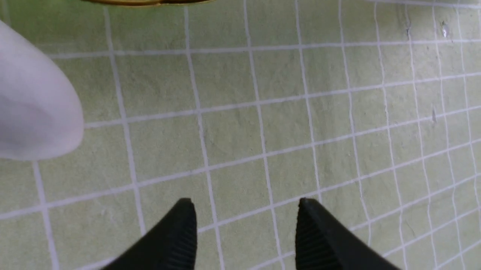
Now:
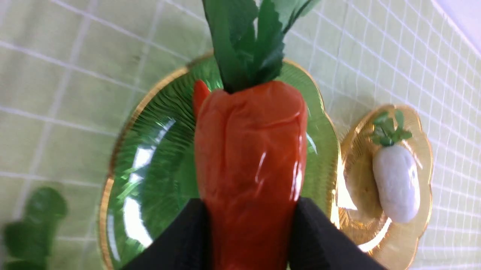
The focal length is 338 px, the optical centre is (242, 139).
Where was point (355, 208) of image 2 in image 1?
out of view
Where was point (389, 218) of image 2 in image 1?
out of view
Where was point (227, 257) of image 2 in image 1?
moved
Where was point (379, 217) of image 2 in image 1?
out of view
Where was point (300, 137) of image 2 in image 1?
moved
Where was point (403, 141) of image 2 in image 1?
out of view
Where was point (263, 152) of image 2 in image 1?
out of view
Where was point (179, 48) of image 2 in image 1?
out of view
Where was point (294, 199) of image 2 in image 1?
on the gripper
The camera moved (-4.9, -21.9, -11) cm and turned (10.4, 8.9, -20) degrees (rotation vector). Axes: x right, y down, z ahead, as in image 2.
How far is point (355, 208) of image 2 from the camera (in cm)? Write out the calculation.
In image 1: out of view, so can't triangulate
Depth ≈ 45.5 cm
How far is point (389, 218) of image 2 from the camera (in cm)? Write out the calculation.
In image 1: out of view, so can't triangulate
Depth ≈ 51.0 cm
